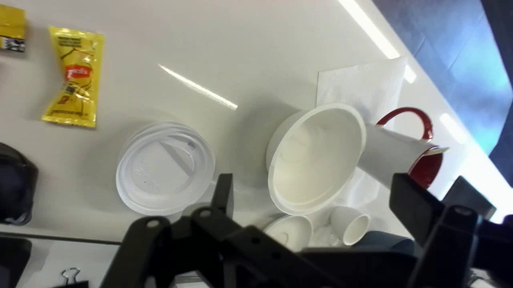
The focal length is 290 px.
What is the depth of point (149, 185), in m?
0.30
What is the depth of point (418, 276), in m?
0.07
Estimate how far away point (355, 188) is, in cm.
52.1
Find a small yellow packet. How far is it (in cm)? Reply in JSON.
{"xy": [78, 78], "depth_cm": 23.2}
